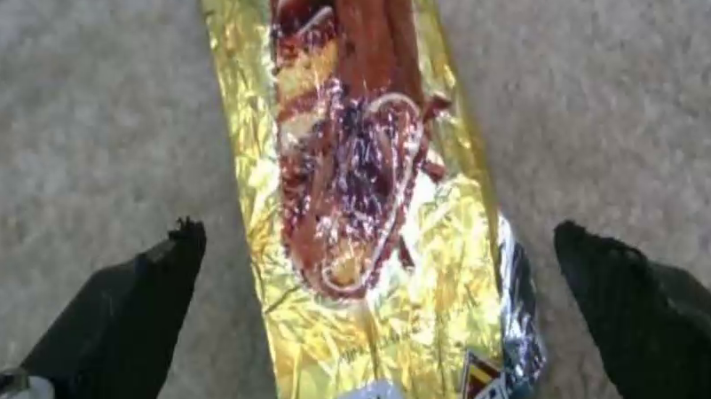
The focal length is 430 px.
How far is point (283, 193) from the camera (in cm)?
13.2
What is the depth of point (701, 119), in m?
0.129
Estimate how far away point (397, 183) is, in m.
0.127
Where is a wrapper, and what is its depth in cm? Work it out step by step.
Pixel: (395, 285)
Endpoints: (248, 238), (493, 190)
Size in the image = sqrt((493 - 248)^2 + (238 - 190)^2) = 250 px
True size: about 7.3 cm
Distance from the camera = focal length * true size / size in the image = 430 * 7.3 / 250 = 12.6 cm
